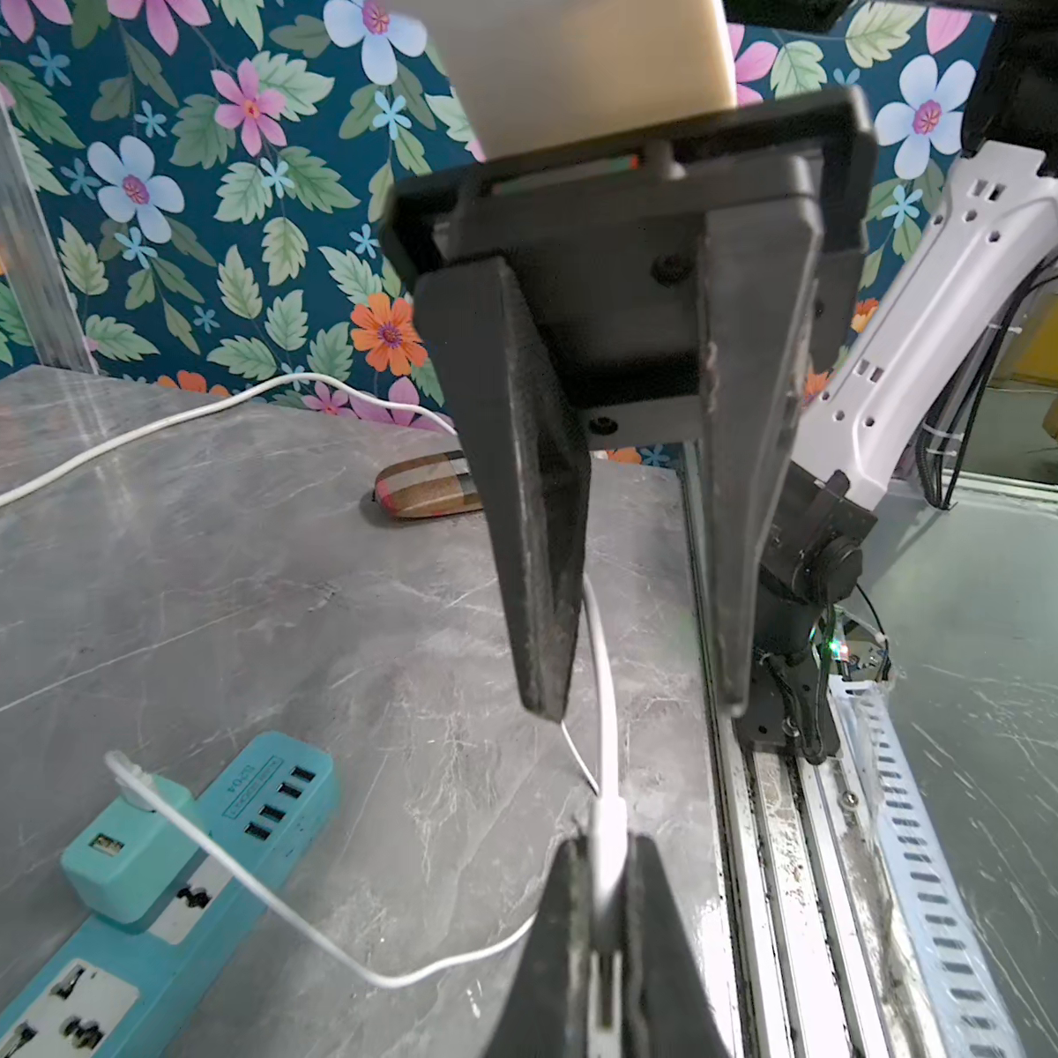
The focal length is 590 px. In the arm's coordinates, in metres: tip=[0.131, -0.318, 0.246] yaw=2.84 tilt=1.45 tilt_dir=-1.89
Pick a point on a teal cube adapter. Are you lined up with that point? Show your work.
Teal cube adapter: at (121, 858)
Where the gripper would land if it went straight down: (618, 866)
Offset right in the image ≈ -0.177 m
Offset up in the image ≈ 0.077 m
Image right, in the arm's axes = (cos(yaw), sin(yaw)) = (cos(2.84), sin(2.84)) = (-0.955, 0.297)
Image up, in the arm's axes = (-sin(yaw), cos(yaw)) = (-0.297, -0.955)
Move = offset right · image right + offset up · image up = -0.177 · (-0.955, 0.297) + 0.077 · (-0.297, -0.955) = (0.146, -0.126) m
Target = tip + move = (0.131, -0.318) + (0.146, -0.126) = (0.277, -0.444) m
Length of the move = √(0.146² + (-0.126)²) = 0.193 m
Lined up (within 0.02 m)? 0.193 ≥ 0.02, so no
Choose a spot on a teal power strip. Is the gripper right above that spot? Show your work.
Teal power strip: at (201, 878)
Where the gripper would land if it went straight down: (618, 866)
Offset right in the image ≈ -0.166 m
Offset up in the image ≈ 0.092 m (measured parallel to the ground, though from here the point appears below the landing spot)
Image right, in the arm's axes = (cos(yaw), sin(yaw)) = (cos(2.84), sin(2.84)) = (-0.955, 0.297)
Image up, in the arm's axes = (-sin(yaw), cos(yaw)) = (-0.297, -0.955)
Move = offset right · image right + offset up · image up = -0.166 · (-0.955, 0.297) + 0.092 · (-0.297, -0.955) = (0.131, -0.137) m
Target = tip + move = (0.131, -0.318) + (0.131, -0.137) = (0.262, -0.455) m
Length of the move = √(0.131² + (-0.137)²) = 0.190 m
Lined up (within 0.02 m)? 0.190 ≥ 0.02, so no
